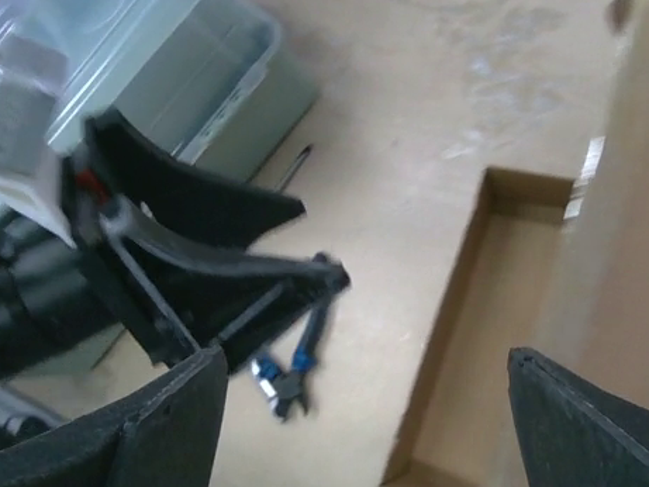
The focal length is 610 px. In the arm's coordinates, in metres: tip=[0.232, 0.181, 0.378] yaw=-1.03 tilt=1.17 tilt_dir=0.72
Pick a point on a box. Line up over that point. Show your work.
Box: pixel (590, 270)
Spot straight below the gripper: (556, 411)
Offset right in the image ≈ 0.049 m
Offset up in the image ≈ 0.037 m
Image right, in the arm's axes = (cos(yaw), sin(yaw)) = (cos(-1.03), sin(-1.03)) = (0.515, -0.857)
Image up, in the arm's axes = (-sin(yaw), cos(yaw)) = (0.857, 0.515)
Move = offset right × image right + offset up × image up = 0.049 × (0.515, -0.857) + 0.037 × (0.857, 0.515) = (0.057, -0.023) m
New position = tip + move = (0.232, 0.181) + (0.057, -0.023) = (0.289, 0.158) m
Distance to move = √(0.057² + (-0.023)²) = 0.061 m
Lined up before the move (within 0.02 m)? 0.061 ≥ 0.02, so no
